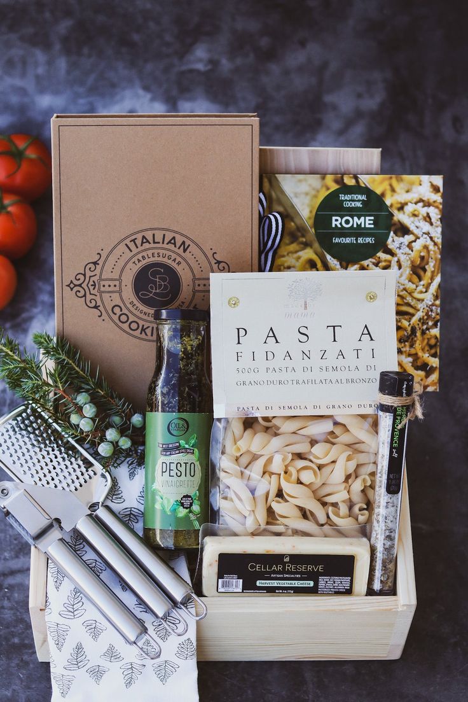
[request] From this photo, how wide is the clear plastic pasta bag? In mm, please. Use a full sentence.
[reply] From the image, the width of the clear plastic pasta bag is estimated at 140 mm.
[request] Can you estimate how wide the kraft cardboard box actually is? In mm, please. Use a full sentence.
[reply] The real width of the kraft cardboard box is roughly 201 mm.
[request] How long is the wooden crate physically? In mm, please. Use a full sentence.
[reply] In the real world, the longest dimension of the wooden crate is about 321 mm.
